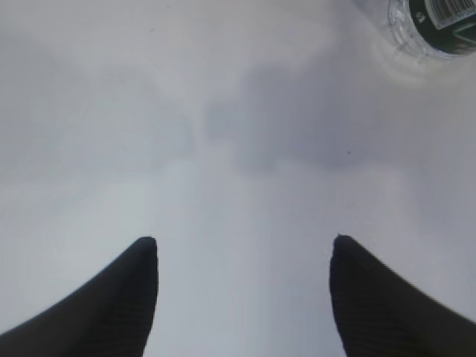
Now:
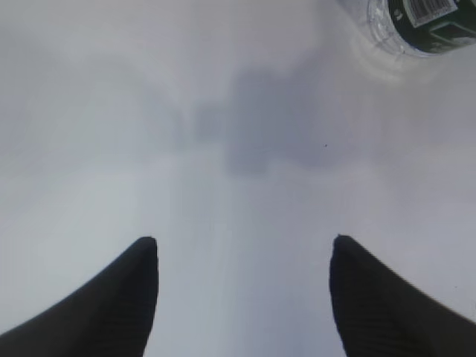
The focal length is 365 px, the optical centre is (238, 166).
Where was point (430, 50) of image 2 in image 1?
[454, 52]
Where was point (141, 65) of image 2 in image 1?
[162, 75]
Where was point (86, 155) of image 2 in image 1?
[110, 165]
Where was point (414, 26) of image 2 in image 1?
[437, 28]
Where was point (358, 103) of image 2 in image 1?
[381, 107]
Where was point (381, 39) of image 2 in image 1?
[403, 42]
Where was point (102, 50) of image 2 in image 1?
[124, 62]
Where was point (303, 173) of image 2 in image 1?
[325, 179]
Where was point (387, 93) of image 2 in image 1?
[411, 96]
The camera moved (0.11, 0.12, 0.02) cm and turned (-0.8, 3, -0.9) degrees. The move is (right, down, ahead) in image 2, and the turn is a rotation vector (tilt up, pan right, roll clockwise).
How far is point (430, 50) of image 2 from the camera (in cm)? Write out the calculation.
In image 1: (454, 52)
Lens distortion: small
Corrected for the turn = (454, 52) rotated by (0.8, -3, 0.9) degrees = (432, 53)
Shift in y = 53 - 50 = 3 px, too small to triangulate
Depth ≈ 20.5 cm
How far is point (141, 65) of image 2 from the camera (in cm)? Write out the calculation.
In image 1: (162, 75)
Lens distortion: small
Corrected for the turn = (162, 75) rotated by (0.8, -3, 0.9) degrees = (143, 67)
Shift in x = 143 - 141 = 2 px, too small to triangulate
Depth ≈ 21.9 cm
